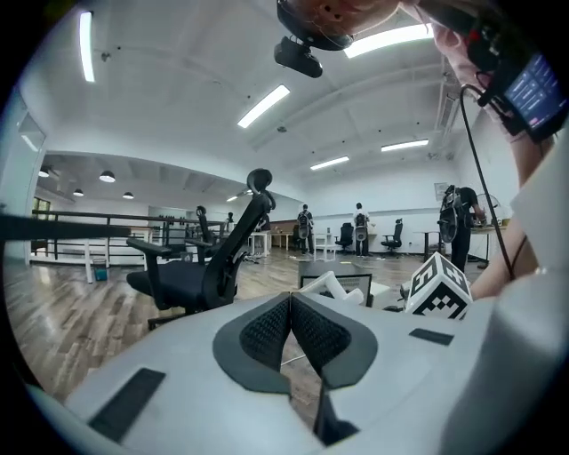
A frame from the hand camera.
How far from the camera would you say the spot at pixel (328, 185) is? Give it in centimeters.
489.0 centimeters.

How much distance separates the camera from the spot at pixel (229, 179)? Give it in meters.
3.439 meters.

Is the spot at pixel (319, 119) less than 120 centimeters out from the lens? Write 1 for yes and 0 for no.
0

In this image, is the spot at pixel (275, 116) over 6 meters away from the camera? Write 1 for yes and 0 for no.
0

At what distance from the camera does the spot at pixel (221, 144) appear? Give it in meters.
3.226 meters.

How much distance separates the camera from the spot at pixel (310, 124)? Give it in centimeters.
306.1 centimeters.

